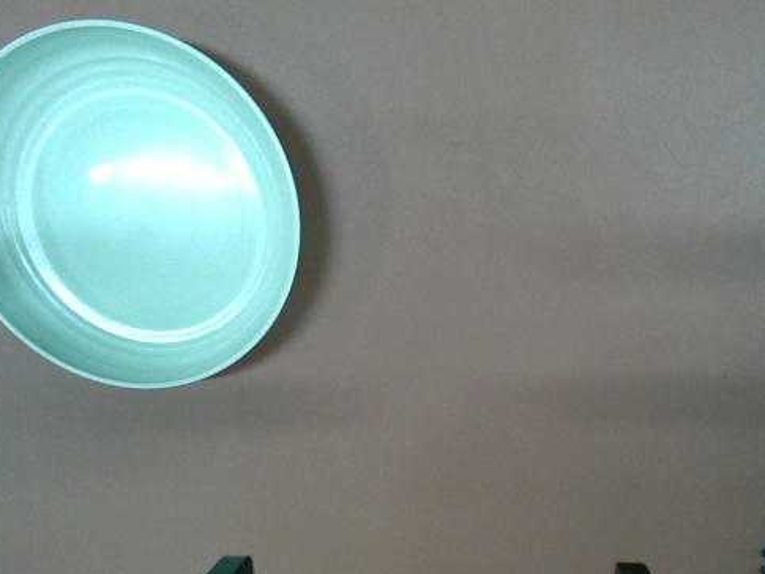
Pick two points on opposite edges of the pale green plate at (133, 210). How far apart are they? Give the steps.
Physical span: about 19.8 cm
Edges: (132, 26), (132, 387)
Apparent span = 387 - 26 = 361 px
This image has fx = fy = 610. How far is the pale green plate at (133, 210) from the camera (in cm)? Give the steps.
Distance from the camera = focal length * physical span / apparent span = 610 * 19.8 / 361 = 33.5 cm
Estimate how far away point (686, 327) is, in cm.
38.0
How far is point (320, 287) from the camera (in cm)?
37.4
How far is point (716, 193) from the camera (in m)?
0.36
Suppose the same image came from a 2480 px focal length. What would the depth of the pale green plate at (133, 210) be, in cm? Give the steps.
Distance from the camera = focal length * physical span / apparent span = 2480 * 19.8 / 361 = 136.0 cm
